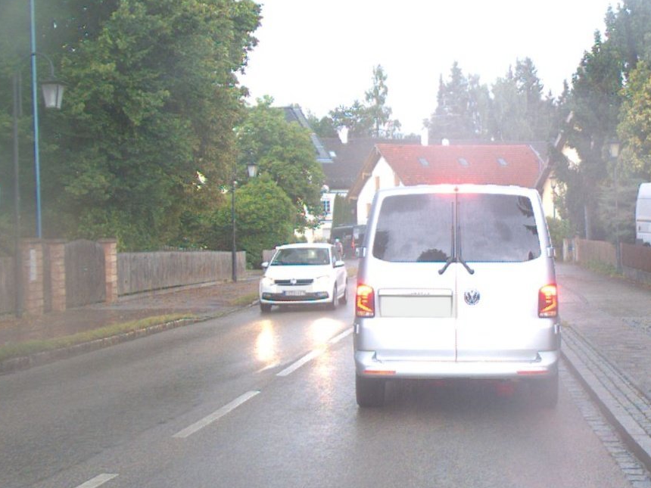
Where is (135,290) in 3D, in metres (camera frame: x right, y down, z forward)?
(-4.82, 1.11, 31.70)

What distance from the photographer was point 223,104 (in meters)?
34.3

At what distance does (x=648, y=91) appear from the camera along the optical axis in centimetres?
4178

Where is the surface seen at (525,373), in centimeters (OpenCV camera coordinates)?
(169, 104, 1021)

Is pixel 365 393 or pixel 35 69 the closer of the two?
pixel 365 393

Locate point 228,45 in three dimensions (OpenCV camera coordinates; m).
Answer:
(-3.14, -6.24, 40.62)

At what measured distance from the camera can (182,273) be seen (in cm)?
3722

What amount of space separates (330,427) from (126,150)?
66.9 ft

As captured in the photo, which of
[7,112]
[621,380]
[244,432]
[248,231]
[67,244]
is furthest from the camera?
[248,231]

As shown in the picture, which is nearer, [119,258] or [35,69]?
[35,69]

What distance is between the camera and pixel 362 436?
999 cm

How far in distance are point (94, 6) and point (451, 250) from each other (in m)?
21.1

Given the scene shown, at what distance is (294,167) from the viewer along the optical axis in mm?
67251

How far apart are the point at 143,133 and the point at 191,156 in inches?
158

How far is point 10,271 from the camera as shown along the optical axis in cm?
2294

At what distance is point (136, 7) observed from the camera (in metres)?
28.9

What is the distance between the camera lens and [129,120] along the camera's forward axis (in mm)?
30423

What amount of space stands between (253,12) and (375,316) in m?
30.8

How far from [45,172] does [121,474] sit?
22.2 metres

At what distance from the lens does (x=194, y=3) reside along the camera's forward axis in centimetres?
2884

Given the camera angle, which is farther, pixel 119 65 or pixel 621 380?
pixel 119 65

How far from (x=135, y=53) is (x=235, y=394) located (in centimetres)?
1813

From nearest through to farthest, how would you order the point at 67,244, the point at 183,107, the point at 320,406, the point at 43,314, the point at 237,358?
the point at 320,406 < the point at 237,358 < the point at 43,314 < the point at 67,244 < the point at 183,107
